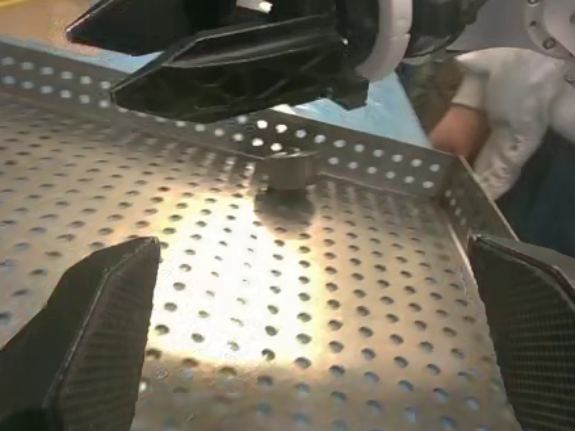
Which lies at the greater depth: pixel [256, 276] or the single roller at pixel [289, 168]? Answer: The single roller at pixel [289, 168].
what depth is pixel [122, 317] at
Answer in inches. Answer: 3.1 inches.
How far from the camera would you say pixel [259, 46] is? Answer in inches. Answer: 6.1 inches.
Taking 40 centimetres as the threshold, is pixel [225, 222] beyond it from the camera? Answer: Nope.
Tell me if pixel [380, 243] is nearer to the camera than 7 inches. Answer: Nope.
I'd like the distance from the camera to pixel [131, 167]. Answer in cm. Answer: 32.2 centimetres.
